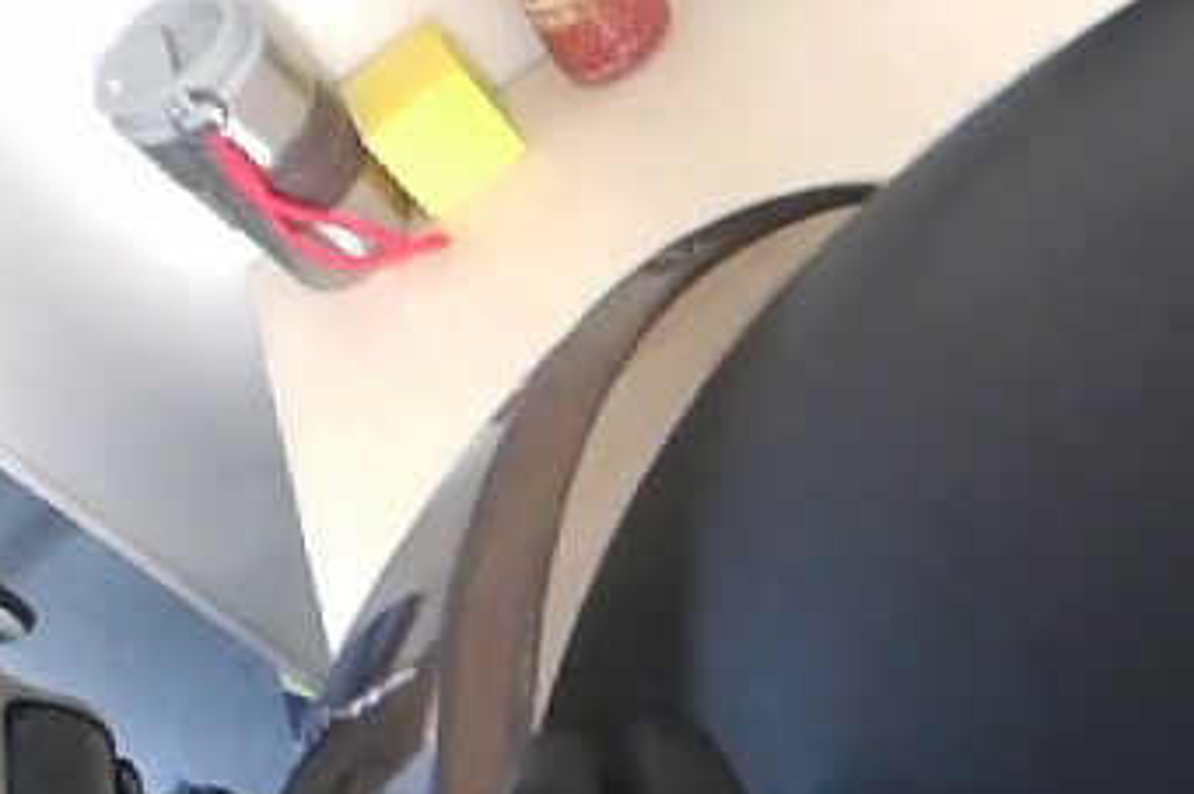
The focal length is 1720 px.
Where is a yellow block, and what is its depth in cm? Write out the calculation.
Position in the image: (432, 120)
Edge pixels: (379, 56), (479, 187)
Size in the image = √((479 − 379)² + (187 − 56)²) = 165 px
Actual size ≈ 7.2 cm
Distance from the camera = focal length × actual size ÷ size in the image = 1720 × 7.2 ÷ 165 = 75.1 cm
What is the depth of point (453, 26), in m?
0.78
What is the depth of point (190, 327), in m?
0.84
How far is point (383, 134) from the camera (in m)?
0.74
